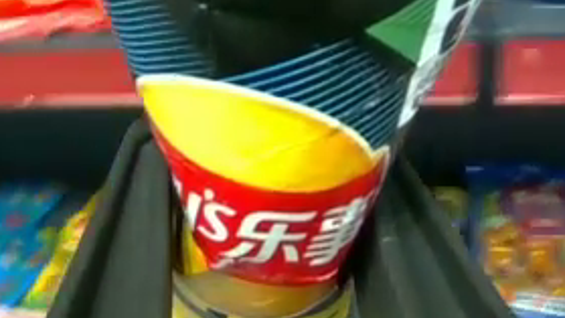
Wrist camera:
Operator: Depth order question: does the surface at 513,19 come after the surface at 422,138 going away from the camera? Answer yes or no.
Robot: No.
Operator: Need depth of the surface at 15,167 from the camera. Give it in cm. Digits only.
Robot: 98.4
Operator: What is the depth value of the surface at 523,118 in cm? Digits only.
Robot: 84.7
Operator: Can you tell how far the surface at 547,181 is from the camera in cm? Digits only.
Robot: 86.2
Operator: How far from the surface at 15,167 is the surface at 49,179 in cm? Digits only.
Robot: 5.8
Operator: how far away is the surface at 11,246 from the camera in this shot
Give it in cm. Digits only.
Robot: 88.7
